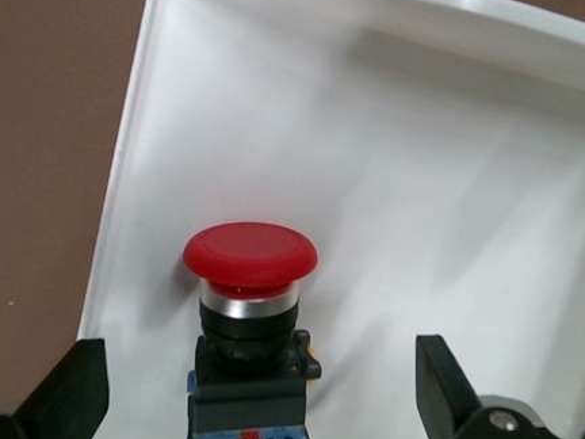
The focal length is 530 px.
To get the tool pointing straight at the button, which way do I go and by how much? (in cm) Format: JSON Use signs: + is right and down.
Answer: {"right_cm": -0.2, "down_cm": -3.3}
